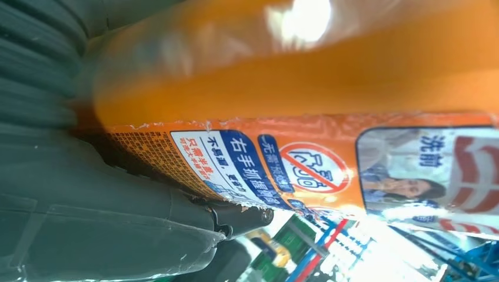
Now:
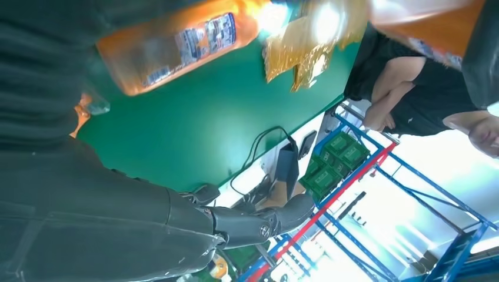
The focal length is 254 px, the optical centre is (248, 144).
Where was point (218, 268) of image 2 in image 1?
[281, 256]
